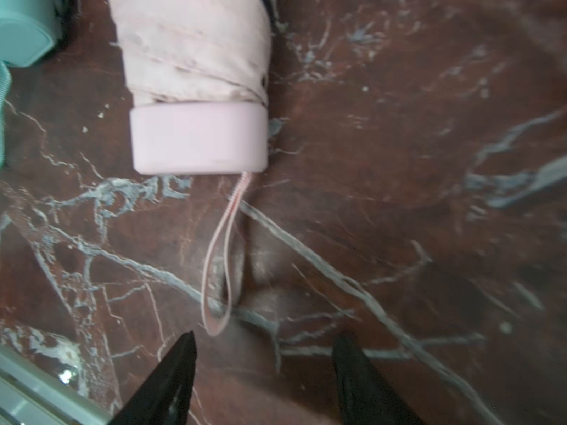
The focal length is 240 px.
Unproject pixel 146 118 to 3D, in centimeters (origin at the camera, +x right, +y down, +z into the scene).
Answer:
(-5.1, -3.3, 8.5)

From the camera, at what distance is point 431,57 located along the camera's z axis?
0.089 metres

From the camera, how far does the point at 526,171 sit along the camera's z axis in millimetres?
85

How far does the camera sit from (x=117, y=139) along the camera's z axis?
0.126 meters

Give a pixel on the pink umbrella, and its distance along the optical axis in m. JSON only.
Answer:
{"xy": [196, 92], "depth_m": 0.081}

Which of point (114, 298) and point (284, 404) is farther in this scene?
point (114, 298)

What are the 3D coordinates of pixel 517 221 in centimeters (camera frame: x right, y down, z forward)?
(7.7, 0.3, 8.7)

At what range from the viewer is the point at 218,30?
3.07 inches

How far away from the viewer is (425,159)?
0.092m

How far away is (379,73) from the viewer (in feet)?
0.305

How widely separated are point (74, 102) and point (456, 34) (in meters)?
0.192

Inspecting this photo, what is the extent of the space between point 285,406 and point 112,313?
111 millimetres

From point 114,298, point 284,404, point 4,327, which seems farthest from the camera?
point 4,327

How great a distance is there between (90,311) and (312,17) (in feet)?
0.632

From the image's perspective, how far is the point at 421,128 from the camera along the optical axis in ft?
0.299

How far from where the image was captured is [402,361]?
0.098 meters

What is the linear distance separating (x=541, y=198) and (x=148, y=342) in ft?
0.597
